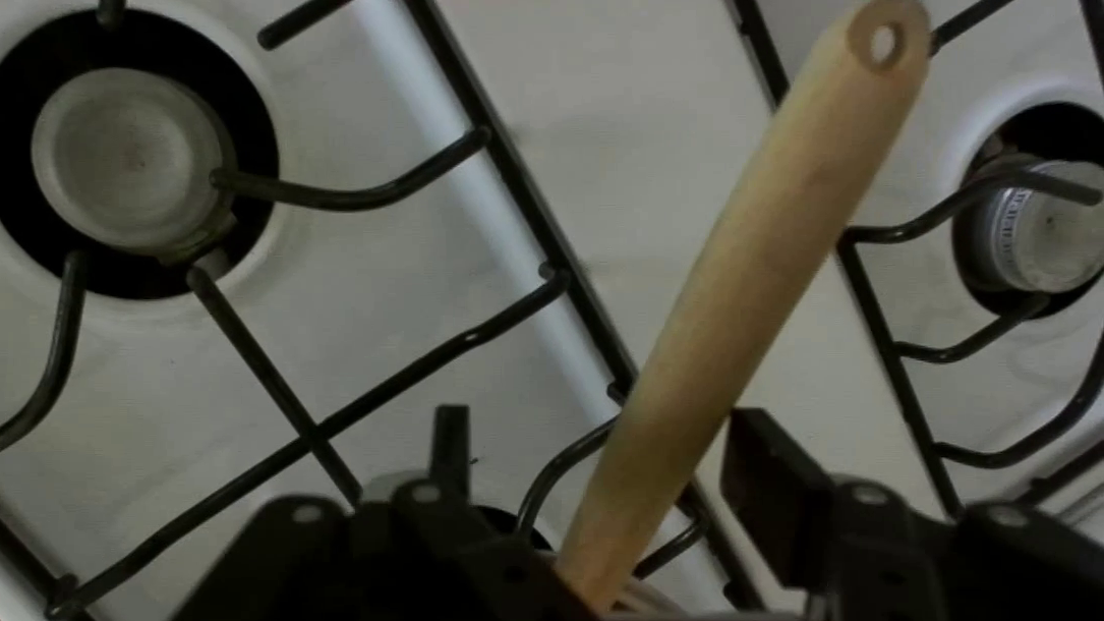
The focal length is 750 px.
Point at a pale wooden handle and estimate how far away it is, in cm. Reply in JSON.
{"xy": [816, 161], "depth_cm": 12.6}
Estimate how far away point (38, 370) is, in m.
0.27
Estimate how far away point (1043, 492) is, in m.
0.36
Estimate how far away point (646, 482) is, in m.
0.16
